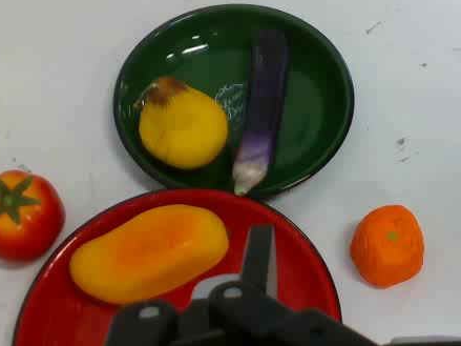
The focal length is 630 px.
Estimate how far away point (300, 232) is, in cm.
50.9
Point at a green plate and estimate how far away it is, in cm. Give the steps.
Location: (201, 47)
Endpoints: (116, 85), (352, 111)
Apparent size = √((352 − 116)² + (111 − 85)²) = 237 px
Actual size ≈ 22.3 cm
Distance = focal length × actual size / apparent size = 630 × 22.3 / 237 = 59.3 cm
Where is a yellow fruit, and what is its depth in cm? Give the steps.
Location: (182, 122)
Endpoints: (143, 107), (221, 147)
Apparent size = √((221 − 143)² + (147 − 107)²) = 88 px
Actual size ≈ 7.5 cm
Distance = focal length × actual size / apparent size = 630 × 7.5 / 88 = 53.7 cm
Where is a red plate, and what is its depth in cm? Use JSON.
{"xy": [63, 324], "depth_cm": 48.8}
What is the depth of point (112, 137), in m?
0.597
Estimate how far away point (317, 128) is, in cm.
60.5
